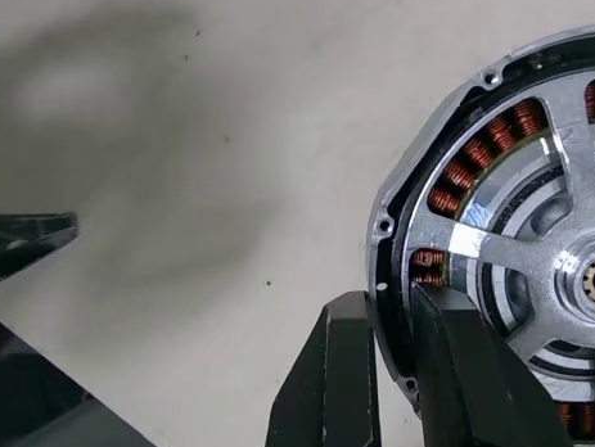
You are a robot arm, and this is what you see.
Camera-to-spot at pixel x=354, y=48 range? It's about 15.3 centimetres away.
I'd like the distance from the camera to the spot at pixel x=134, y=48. The spot at pixel x=134, y=48 sits about 16.8 centimetres away.
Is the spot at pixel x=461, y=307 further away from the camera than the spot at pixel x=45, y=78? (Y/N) N.
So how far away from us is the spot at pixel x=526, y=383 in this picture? I'd say 6.6 centimetres.
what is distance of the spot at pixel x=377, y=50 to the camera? Roughly 15.1 centimetres from the viewpoint.
